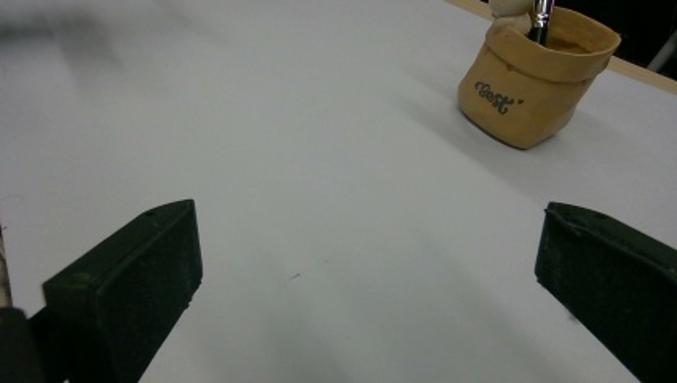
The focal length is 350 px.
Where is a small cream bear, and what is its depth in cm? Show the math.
Location: (516, 18)
Endpoints: (494, 16), (530, 16)
Span in pixels = 530 - 494 = 36 px
Actual span: about 2.3 cm
Depth = focal length * actual span / span in pixels = 350 * 2.3 / 36 = 22.4 cm
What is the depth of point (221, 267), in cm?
18.5
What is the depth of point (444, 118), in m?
0.283
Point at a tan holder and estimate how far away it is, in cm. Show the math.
Location: (527, 80)
Endpoints: (486, 43), (578, 98)
Span in pixels = sqrt((578 - 486)^2 + (98 - 43)^2) = 107 px
Actual span: about 7.1 cm
Depth = focal length * actual span / span in pixels = 350 * 7.1 / 107 = 23.2 cm
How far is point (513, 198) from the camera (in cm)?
22.7
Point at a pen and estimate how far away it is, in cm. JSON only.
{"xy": [538, 23], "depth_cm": 23.9}
